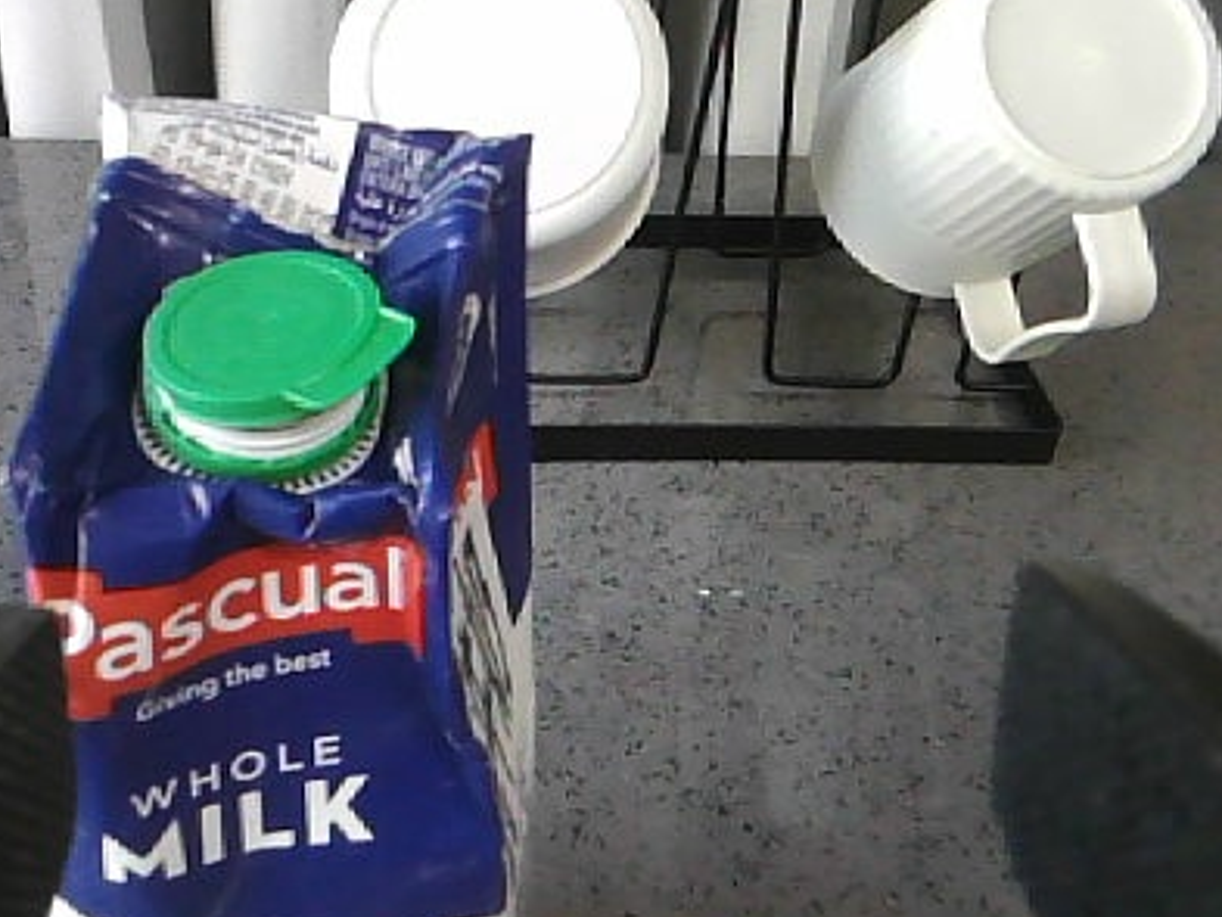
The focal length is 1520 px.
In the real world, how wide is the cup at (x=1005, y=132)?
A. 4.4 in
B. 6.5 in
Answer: A.
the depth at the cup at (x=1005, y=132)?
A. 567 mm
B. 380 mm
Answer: B.
